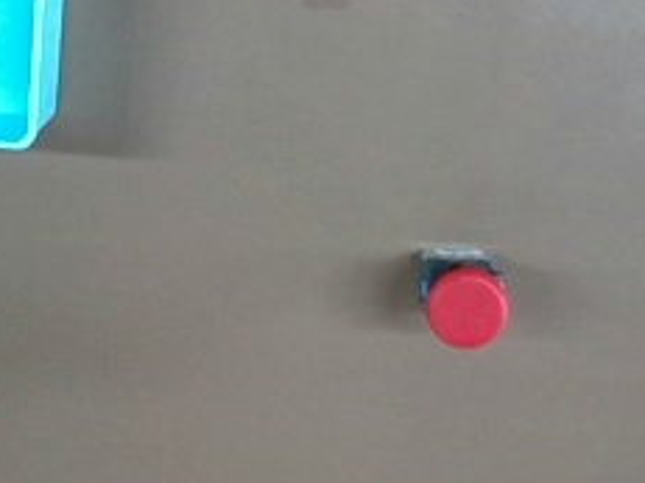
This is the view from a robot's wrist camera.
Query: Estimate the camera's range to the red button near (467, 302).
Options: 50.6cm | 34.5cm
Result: 50.6cm
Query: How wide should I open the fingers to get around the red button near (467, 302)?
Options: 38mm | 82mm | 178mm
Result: 38mm
